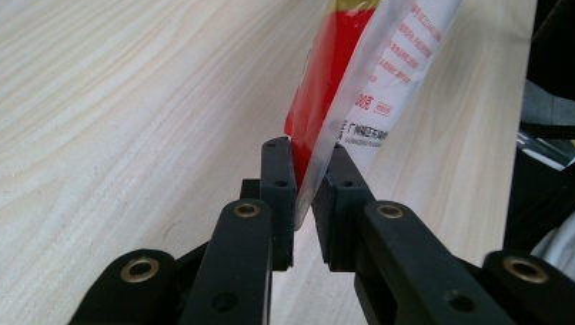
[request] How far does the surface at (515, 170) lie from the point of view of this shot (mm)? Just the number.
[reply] 345
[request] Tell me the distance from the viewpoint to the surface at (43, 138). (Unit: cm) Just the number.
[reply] 15.9
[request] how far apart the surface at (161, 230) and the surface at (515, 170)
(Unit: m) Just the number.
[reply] 0.370
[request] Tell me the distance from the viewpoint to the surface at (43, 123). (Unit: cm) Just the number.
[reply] 16.2
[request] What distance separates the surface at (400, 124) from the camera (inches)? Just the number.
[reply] 8.9
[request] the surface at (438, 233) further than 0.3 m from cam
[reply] No
